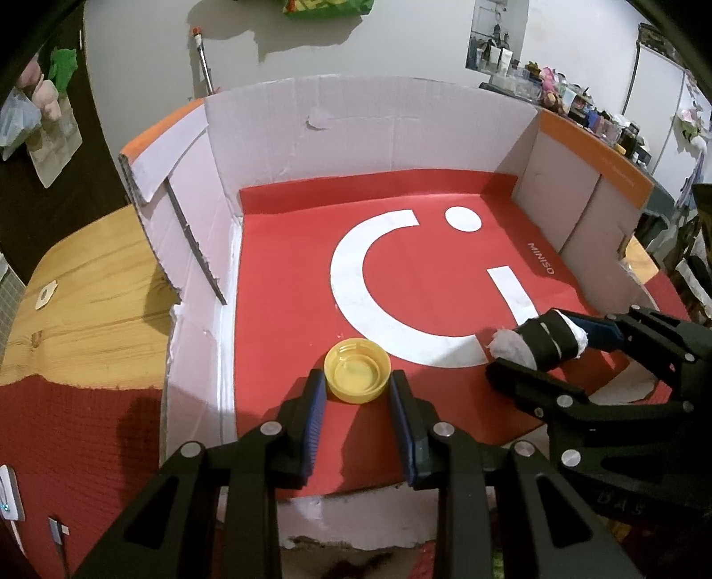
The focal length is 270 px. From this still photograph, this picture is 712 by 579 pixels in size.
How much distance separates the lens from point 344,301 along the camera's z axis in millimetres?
160

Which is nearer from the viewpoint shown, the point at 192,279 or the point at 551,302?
the point at 192,279

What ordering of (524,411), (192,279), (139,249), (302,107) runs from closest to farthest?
(524,411), (192,279), (302,107), (139,249)

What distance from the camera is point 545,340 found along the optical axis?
118 mm

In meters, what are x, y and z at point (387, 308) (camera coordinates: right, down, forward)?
(0.017, 0.000, 0.158)

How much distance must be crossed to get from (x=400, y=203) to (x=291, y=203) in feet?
0.295

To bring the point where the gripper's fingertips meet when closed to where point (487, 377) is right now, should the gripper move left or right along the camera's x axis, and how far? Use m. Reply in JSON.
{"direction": "right", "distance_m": 0.067}

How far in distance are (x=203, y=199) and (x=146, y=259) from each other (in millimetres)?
118

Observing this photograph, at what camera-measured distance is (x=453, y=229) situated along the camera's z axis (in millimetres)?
203

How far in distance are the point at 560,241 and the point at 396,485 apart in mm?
229

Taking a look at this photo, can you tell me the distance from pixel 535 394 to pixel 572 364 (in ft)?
0.233

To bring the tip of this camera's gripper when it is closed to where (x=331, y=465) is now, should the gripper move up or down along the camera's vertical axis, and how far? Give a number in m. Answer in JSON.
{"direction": "down", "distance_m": 0.034}

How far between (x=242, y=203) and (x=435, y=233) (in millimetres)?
153

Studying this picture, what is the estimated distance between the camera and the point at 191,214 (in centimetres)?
11.4

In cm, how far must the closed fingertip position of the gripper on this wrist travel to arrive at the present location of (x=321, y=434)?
3.2

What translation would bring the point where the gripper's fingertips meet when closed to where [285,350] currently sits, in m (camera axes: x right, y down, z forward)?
(-0.038, -0.012, 0.009)

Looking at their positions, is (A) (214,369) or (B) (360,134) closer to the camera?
(A) (214,369)

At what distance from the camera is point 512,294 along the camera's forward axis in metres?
0.166

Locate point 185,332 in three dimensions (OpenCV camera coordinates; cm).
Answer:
(-7.5, 1.0, 10.2)

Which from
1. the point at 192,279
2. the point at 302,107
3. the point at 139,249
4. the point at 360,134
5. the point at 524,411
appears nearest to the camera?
the point at 524,411

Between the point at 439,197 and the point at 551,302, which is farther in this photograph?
the point at 439,197

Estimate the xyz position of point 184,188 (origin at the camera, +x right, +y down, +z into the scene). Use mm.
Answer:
(-86, -60, 107)

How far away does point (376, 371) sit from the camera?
12.4 cm

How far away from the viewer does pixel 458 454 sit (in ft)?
0.210

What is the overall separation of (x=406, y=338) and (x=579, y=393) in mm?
93

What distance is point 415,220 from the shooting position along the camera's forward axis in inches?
8.11

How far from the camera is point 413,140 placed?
183mm
